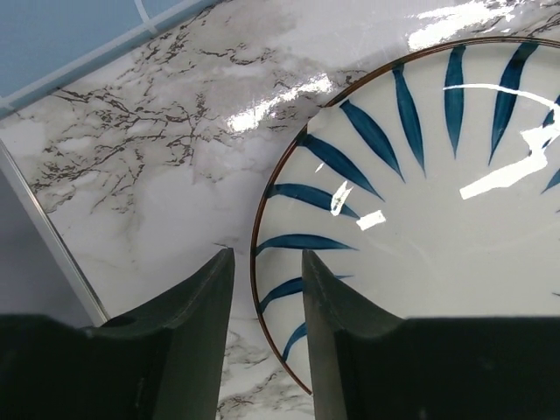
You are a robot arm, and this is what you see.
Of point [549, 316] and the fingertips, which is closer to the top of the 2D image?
The fingertips.
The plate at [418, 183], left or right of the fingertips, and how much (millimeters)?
71 mm to the right.
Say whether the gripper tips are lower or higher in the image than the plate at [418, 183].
Lower.
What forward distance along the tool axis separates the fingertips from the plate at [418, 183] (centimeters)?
3.4 cm.
